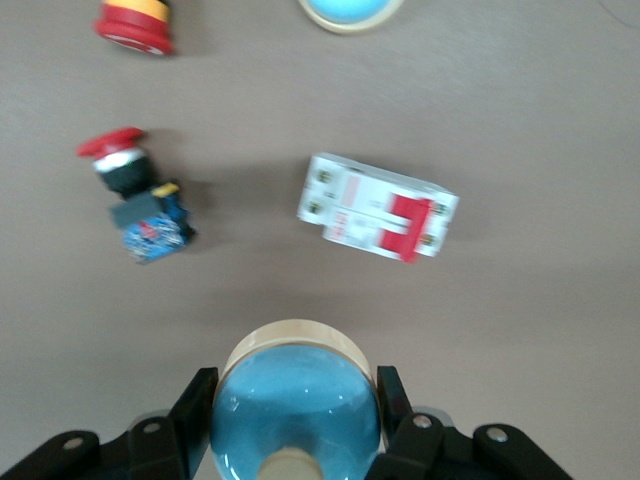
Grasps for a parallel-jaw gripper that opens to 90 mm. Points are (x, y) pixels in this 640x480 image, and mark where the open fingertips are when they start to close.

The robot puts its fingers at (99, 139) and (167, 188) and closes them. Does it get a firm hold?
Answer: No

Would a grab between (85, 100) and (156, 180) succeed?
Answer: No

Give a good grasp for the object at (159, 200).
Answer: [[121, 122], [171, 257]]

